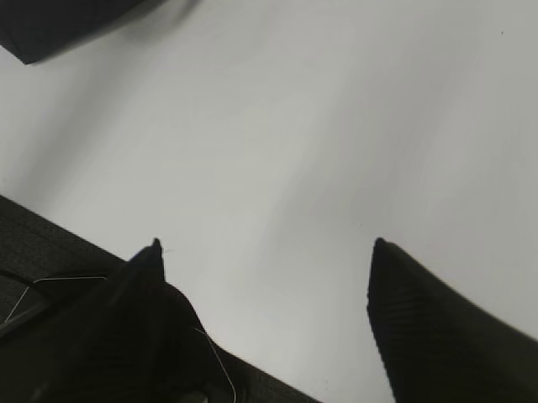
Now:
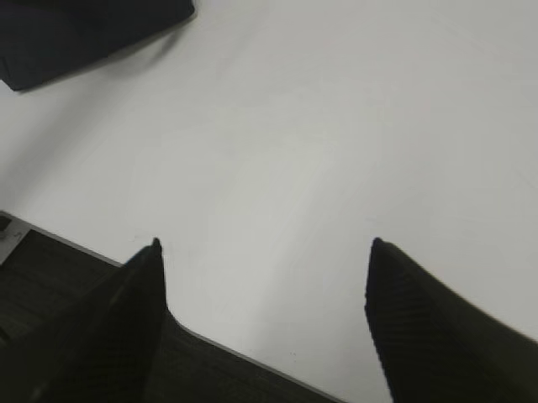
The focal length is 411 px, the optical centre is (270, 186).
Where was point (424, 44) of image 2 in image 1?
out of view
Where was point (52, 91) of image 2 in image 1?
[67, 59]
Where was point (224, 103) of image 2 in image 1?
[260, 82]
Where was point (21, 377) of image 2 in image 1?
on the gripper
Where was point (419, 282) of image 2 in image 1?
on the gripper
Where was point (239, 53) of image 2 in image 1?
[281, 6]
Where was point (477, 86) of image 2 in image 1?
out of view
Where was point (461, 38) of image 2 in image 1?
out of view
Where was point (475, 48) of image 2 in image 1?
out of view
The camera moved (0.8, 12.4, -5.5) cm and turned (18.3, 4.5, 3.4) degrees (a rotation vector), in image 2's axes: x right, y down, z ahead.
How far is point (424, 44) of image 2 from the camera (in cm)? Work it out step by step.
Match in image 1: out of view, so can't triangulate
Estimated depth: about 53.5 cm
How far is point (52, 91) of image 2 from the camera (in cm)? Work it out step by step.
Match in image 1: (67, 59)
Lens distortion: small
Corrected for the turn = (67, 59) rotated by (-18.3, -4.5, -3.4) degrees = (31, 205)
Disparity in y = 205 - 91 = 114 px
Pixels from centre = 205 - 186 = 19 px
Depth = (focal length * move down - pixels from centre * move ahead) / disparity = (411 * 12.4 - 19 * (-5.5)) / 114 = (5096.4 - (-104.5)) / 114 = 5200.9 / 114 = 45.6 cm
